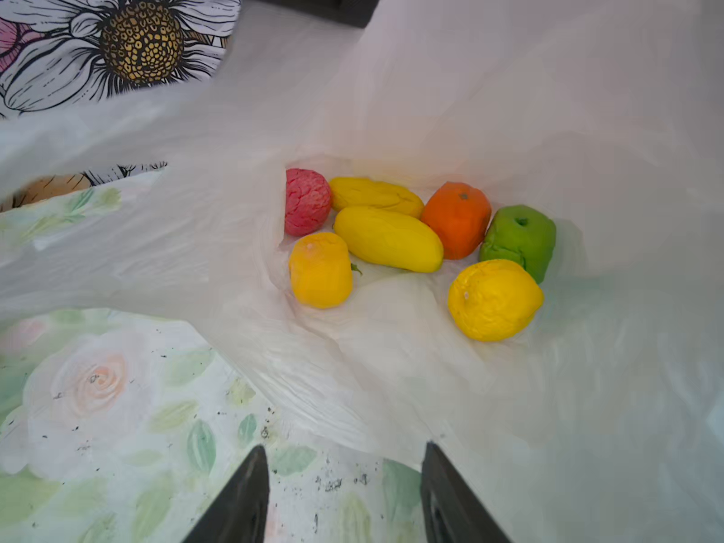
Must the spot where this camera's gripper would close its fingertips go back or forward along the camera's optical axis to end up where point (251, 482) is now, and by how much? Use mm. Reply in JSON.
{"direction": "back", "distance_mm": 19}

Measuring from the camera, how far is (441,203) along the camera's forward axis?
33.0 cm

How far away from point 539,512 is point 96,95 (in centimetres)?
63.3

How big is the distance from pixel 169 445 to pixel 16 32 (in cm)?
45.6

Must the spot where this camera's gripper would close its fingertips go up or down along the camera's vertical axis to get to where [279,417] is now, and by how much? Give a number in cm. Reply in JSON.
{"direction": "down", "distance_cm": 5.2}

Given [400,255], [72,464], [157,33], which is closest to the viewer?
[72,464]

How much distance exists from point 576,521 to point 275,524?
0.201 m

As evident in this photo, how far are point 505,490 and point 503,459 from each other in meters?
0.019

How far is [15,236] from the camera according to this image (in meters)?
0.331

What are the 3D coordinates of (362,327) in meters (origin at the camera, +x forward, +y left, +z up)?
(0.289, 0.000, -0.051)

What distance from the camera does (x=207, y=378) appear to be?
24.5 cm

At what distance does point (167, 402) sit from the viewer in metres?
0.229

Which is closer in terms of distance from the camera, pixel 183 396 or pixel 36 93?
pixel 183 396

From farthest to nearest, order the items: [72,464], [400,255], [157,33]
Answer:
[157,33] > [400,255] > [72,464]

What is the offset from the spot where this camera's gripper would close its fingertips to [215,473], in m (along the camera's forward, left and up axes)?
(0.110, 0.097, -0.078)

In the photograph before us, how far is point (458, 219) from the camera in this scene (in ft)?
1.051

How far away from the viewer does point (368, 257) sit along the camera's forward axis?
32.8cm

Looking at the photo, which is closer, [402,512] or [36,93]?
[402,512]

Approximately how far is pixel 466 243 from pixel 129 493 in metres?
0.344

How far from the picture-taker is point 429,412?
0.796 ft

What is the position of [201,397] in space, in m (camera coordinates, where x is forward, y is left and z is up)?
(0.234, 0.131, -0.096)

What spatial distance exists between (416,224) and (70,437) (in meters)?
0.335

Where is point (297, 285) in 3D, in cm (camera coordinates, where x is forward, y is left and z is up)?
(27.9, 6.1, -1.3)

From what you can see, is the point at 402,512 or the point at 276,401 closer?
the point at 402,512

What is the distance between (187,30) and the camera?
42.1 cm

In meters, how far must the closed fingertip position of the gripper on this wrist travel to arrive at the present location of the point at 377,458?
0.147

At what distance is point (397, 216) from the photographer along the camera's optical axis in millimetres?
327
